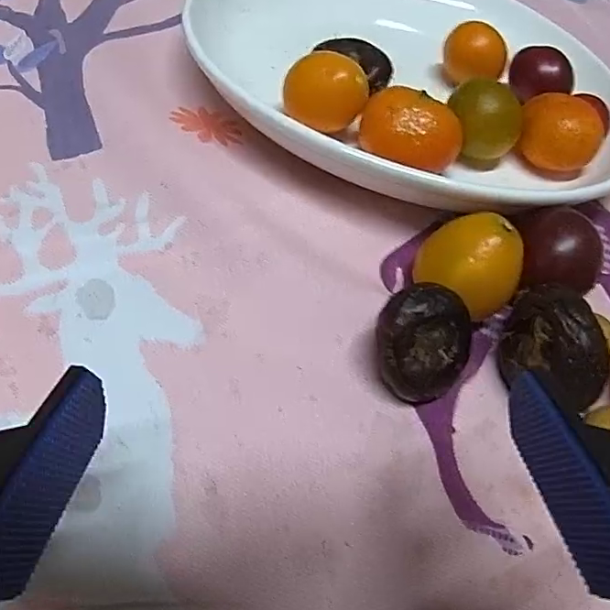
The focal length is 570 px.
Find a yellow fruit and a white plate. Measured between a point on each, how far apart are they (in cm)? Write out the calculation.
Yellow fruit: pixel (473, 252), depth ≈ 18.1 cm
White plate: pixel (259, 12), depth ≈ 32.2 cm
Gap in the image plane ≈ 16.0 cm
Depth gap = 32.2 - 18.1 = 14.1 cm
Total distance = √(gap in the image plane² + depth gap²) = √(16.0² + 14.1²) = 21.3 cm
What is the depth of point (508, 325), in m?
0.18
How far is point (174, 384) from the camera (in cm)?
16.6
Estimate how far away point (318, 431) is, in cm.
16.4
